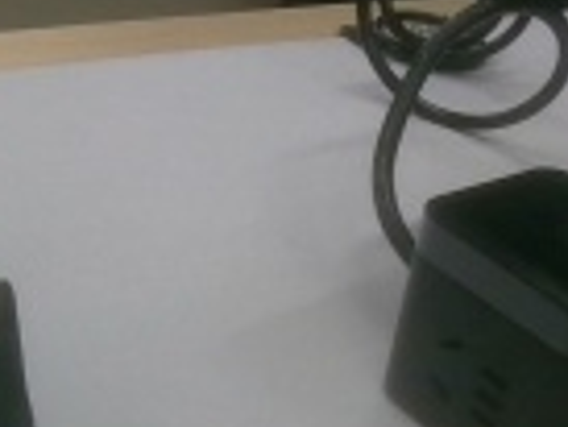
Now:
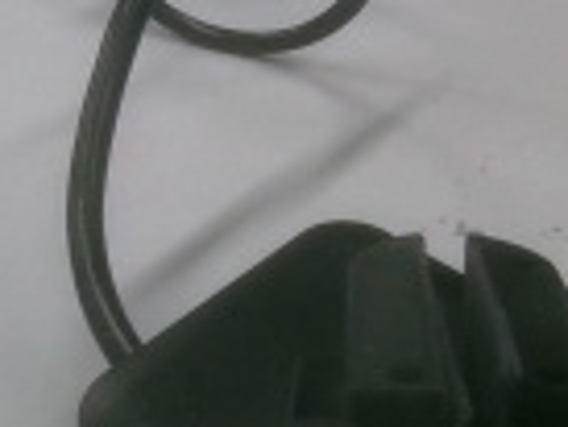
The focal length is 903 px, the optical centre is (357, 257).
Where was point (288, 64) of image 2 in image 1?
[488, 140]
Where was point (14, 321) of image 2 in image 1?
[314, 238]
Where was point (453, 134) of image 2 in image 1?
out of view
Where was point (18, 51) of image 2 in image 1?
[304, 102]
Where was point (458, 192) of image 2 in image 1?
out of view
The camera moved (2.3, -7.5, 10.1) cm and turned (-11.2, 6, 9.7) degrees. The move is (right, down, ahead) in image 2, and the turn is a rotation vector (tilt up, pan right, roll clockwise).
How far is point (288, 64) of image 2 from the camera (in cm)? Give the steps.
Same point in image 1: (488, 140)
Lens distortion: small
Corrected for the turn = (488, 140) rotated by (11.2, -6, -9.7) degrees = (359, -58)
Disparity in y = -58 - 64 = -122 px
Pixels from centre = -58 - 257 = -315 px
Depth = (focal length × move down - pixels from centre × move ahead) / disparity = (903 × (-7.5) - (-315) × 10.1) / (-122) = (-6772.5 - (-3181.5)) / (-122) = -3591 / (-122) = 29.4 cm
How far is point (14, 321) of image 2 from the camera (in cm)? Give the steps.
Same point in image 1: (314, 238)
Lens distortion: small
Corrected for the turn = (314, 238) rotated by (11.2, -6, -9.7) degrees = (198, 74)
Disparity in y = 74 - 321 = -247 px
Pixels from centre = 74 - 257 = -183 px
Depth = (focal length × move down - pixels from centre × move ahead) / disparity = (903 × (-7.5) - (-183) × 10.1) / (-247) = (-6772.5 - (-1848.3)) / (-247) = -4924.2 / (-247) = 19.9 cm
